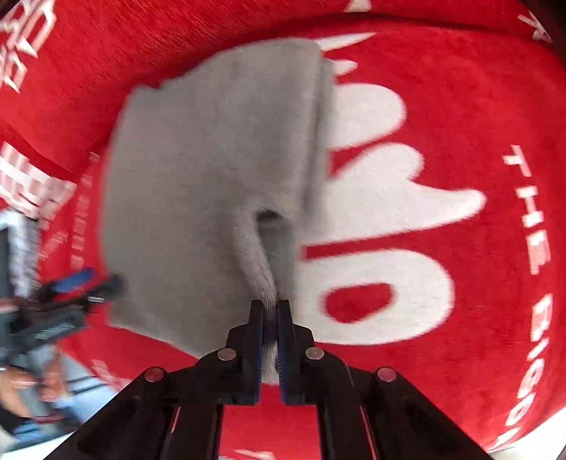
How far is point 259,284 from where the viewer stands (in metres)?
0.130

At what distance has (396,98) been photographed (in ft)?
0.502

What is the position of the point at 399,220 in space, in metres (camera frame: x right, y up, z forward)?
(0.080, 0.007, 0.147)

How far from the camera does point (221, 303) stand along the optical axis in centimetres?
15.6

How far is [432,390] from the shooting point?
0.119m

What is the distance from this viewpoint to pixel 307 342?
0.087m

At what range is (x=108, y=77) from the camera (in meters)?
0.225

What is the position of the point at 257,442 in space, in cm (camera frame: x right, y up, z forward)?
(-2.2, -21.8, 16.7)

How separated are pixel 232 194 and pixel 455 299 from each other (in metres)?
0.176

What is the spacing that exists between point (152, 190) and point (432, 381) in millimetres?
284

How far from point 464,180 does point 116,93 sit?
45.2 centimetres

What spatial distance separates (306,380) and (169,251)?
15.2cm

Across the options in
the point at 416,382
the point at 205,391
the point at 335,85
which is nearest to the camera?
the point at 205,391

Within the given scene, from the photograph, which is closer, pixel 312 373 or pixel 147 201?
pixel 312 373

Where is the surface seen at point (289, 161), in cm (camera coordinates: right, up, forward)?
(0.5, 4.7, 15.9)

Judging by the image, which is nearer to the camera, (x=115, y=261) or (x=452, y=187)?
(x=452, y=187)

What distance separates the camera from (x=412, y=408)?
4.8cm

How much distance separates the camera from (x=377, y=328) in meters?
0.139

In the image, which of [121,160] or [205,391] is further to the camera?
[121,160]

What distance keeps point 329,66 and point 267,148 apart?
10.6 cm

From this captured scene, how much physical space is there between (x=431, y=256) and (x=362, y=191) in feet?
0.214

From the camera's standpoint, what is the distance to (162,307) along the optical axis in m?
0.172

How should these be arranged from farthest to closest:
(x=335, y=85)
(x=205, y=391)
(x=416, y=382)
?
(x=335, y=85) → (x=416, y=382) → (x=205, y=391)
